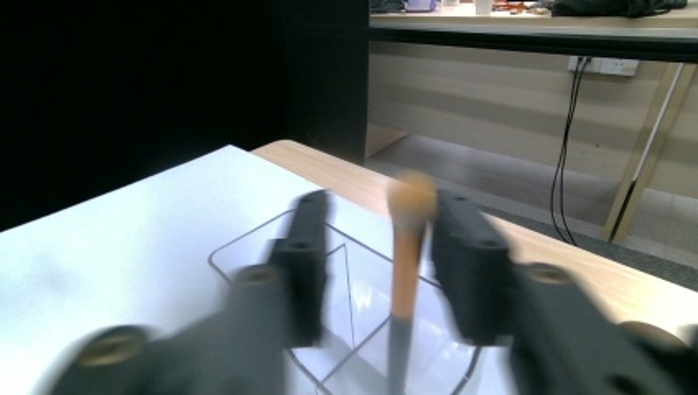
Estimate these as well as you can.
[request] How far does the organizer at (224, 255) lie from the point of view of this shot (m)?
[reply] 0.186 meters
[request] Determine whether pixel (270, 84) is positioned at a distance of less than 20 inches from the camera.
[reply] no
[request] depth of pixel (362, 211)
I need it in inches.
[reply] 15.1 inches
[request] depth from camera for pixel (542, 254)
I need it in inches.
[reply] 13.3 inches
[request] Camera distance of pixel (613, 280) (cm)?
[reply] 30.3 centimeters
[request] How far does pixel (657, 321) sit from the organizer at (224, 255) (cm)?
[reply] 31.2 centimeters
